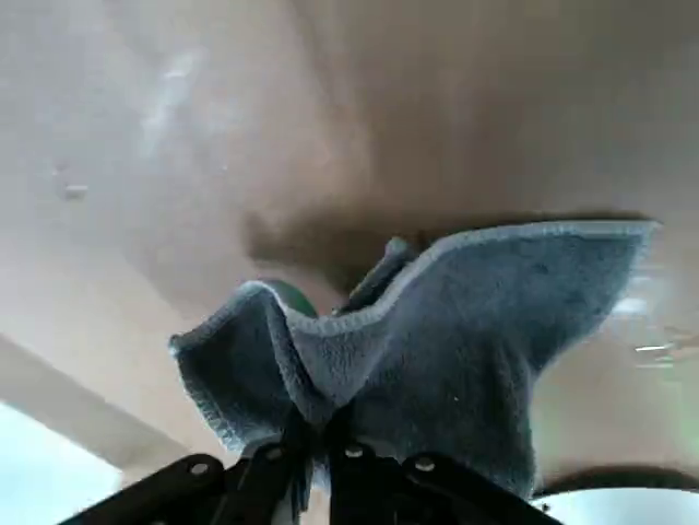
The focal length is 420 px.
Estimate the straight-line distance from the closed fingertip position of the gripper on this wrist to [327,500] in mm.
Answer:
111

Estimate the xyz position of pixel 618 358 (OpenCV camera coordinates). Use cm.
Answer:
(13.3, 4.7, 20.8)

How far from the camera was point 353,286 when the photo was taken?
0.178 metres

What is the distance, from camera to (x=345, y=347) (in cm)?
12.8

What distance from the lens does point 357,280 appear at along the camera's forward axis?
0.574 ft

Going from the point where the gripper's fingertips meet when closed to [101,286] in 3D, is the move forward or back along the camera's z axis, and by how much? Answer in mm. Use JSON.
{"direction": "forward", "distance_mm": 36}

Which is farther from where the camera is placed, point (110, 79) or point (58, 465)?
point (58, 465)

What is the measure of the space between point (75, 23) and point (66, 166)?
0.171 feet

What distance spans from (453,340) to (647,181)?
8.1 centimetres

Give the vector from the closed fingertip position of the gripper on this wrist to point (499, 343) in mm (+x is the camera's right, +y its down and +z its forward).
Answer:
(64, -25, 3)

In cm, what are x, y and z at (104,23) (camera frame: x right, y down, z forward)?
(-6.3, -6.1, 10.6)

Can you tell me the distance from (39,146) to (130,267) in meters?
0.060

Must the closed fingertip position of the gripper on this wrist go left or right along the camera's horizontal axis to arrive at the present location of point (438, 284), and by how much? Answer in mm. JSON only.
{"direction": "right", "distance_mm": 39}

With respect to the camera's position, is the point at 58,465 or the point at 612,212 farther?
the point at 58,465

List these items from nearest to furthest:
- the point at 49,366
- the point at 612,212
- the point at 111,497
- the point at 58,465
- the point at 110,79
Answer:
the point at 111,497
the point at 110,79
the point at 612,212
the point at 49,366
the point at 58,465

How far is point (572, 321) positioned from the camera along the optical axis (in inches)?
6.43

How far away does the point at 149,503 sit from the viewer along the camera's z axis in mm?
89

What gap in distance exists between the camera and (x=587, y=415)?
257 mm

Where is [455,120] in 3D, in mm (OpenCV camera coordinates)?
(30, -41, 120)

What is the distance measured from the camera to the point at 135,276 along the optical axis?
0.184 metres

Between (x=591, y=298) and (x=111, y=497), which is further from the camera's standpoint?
(x=591, y=298)

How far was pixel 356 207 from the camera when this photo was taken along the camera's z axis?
14.7 centimetres

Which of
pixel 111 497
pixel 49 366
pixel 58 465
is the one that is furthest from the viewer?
pixel 58 465

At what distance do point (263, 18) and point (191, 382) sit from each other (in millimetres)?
116

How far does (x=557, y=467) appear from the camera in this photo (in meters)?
0.331

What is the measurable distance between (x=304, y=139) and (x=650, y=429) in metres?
0.286

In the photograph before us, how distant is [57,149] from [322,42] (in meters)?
0.095
